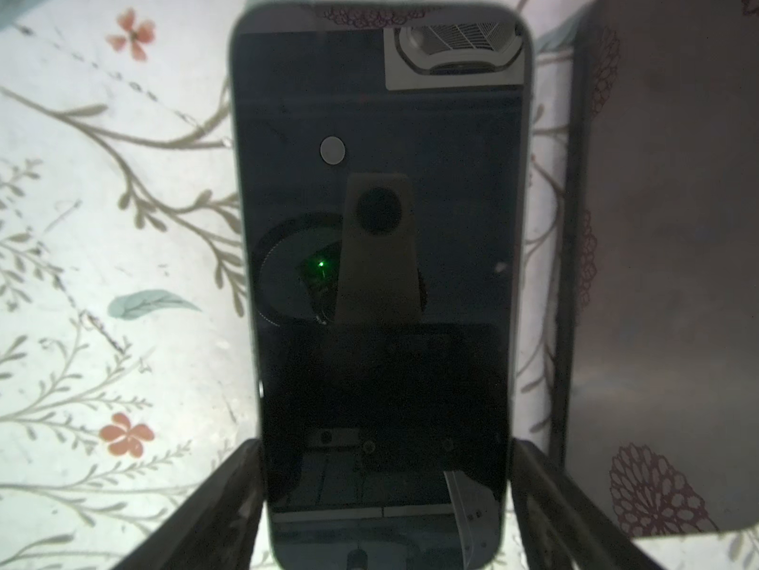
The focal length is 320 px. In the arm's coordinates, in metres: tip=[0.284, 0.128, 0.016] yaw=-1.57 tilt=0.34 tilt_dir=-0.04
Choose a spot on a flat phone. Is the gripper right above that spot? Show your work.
Flat phone: pixel (379, 222)
Spot straight below the gripper: (385, 458)
Gap right in the image ≈ -0.001 m
Gap up in the image ≈ 0.065 m
Image right, in the arm's axes = (cos(yaw), sin(yaw)) = (cos(-1.57), sin(-1.57)) = (0.001, -1.000)
Image up, in the arm's axes = (-sin(yaw), cos(yaw)) = (1.000, 0.001)
Move = gap right × image right + gap up × image up = -0.001 × (0.001, -1.000) + 0.065 × (1.000, 0.001) = (0.065, 0.001) m
Target = tip + move = (0.284, 0.128) + (0.065, 0.001) = (0.349, 0.129) m
Distance to move = √(0.065² + 0.001²) = 0.065 m
Lined up (within 0.02 m)? 0.065 ≥ 0.02, so no
